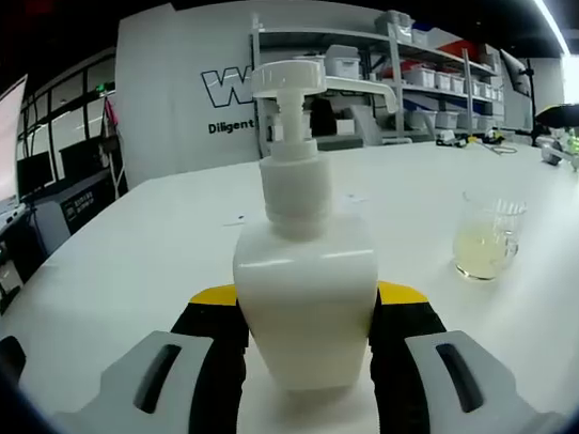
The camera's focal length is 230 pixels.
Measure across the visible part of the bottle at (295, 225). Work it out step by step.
Physical span ≈ 5.2 cm
Opposite edges: (246, 225), (363, 225)
Span in the image = 363 − 246 = 117 px
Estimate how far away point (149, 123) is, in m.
2.04
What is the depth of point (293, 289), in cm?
7.7
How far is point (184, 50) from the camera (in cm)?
200.4
